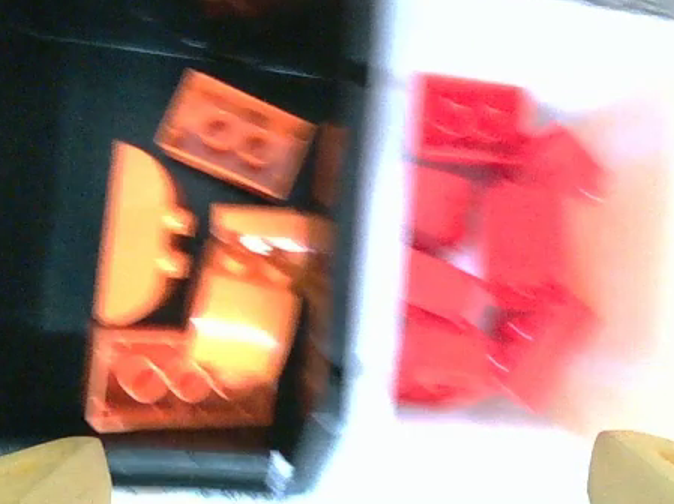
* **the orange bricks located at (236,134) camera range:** 22.2 centimetres
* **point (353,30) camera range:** 17.4 centimetres
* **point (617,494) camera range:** 8.6 centimetres
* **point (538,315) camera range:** 22.8 centimetres
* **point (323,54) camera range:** 22.5 centimetres
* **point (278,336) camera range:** 21.4 centimetres
